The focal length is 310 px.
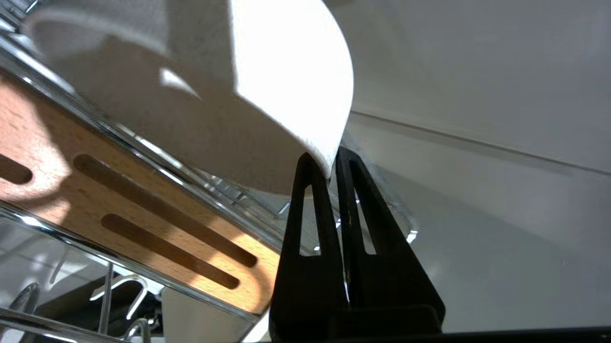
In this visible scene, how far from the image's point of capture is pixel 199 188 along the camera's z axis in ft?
0.516

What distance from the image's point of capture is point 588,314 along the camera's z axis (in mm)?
175

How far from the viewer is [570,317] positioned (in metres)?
0.179

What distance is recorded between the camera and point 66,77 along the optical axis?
0.397 ft

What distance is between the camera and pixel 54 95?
0.392ft

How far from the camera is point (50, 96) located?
0.118 metres

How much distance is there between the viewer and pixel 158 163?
0.144 meters

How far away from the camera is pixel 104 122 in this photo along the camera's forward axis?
13.1 centimetres

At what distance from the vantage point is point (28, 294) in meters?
0.643

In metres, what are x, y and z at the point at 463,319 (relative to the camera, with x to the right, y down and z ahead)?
(0.111, 0.102, 0.215)
